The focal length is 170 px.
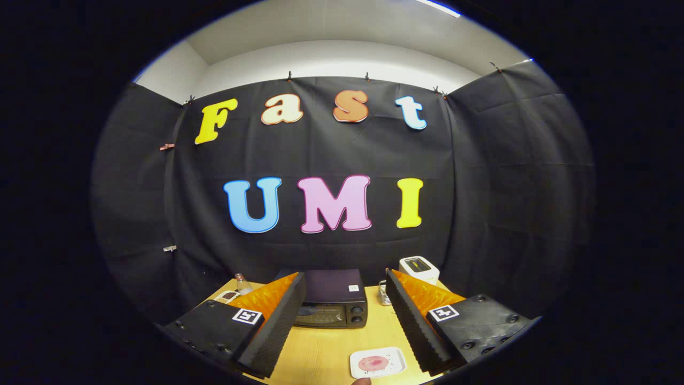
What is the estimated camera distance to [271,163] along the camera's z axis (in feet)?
2.590

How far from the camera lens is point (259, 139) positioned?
781mm

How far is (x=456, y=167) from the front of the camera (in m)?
0.915

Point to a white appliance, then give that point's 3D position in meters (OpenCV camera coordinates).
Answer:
(419, 268), at (0.323, 0.374, 0.650)

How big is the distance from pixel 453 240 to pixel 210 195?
148.0cm

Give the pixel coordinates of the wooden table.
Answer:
(326, 353)

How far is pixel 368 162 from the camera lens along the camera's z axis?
0.841 meters

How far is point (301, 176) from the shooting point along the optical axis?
0.806 m

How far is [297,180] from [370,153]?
39.3 cm

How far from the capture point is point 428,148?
88.9 cm

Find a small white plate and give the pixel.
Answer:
(378, 362)

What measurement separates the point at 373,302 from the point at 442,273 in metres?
0.586

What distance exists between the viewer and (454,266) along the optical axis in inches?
34.00

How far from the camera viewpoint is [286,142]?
0.802 meters

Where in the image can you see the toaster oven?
(332, 300)

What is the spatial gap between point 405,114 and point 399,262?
3.108 feet

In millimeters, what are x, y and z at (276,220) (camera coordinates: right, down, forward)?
(-344, 138, 786)

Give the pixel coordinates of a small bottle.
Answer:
[243, 283]

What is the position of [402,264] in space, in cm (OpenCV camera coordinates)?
(26.8, 38.6, 74.5)
